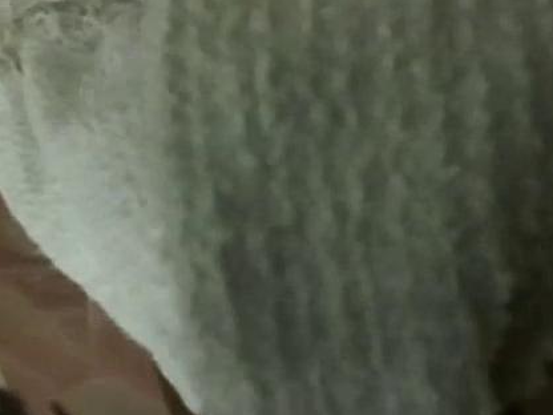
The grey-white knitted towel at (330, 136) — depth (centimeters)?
10.9

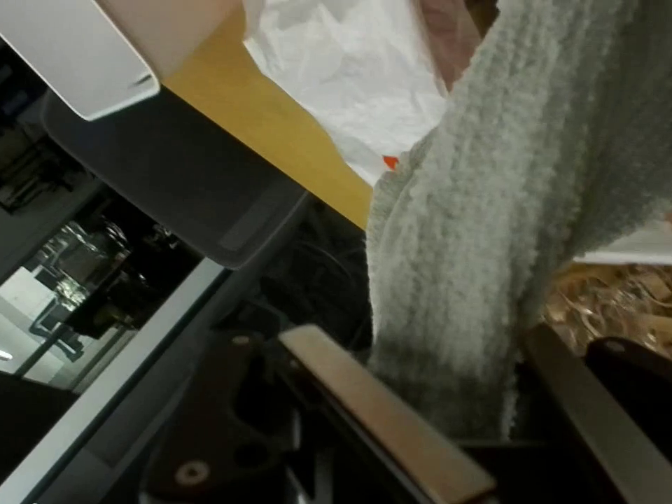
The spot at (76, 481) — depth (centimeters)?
264.7

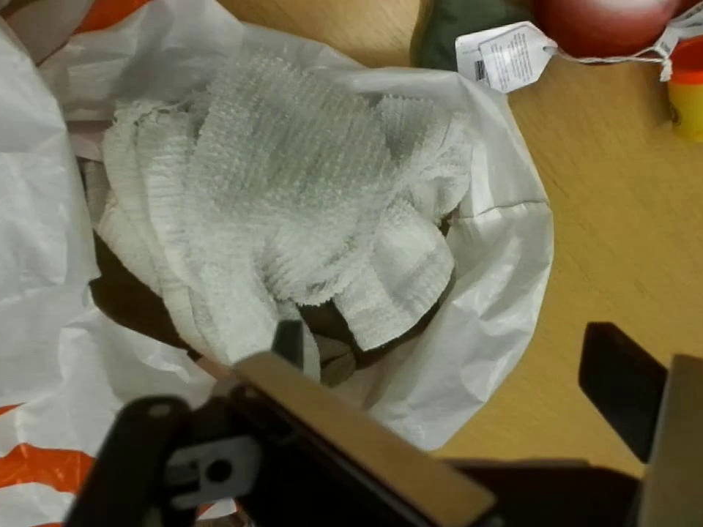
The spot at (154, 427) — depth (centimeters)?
9.8

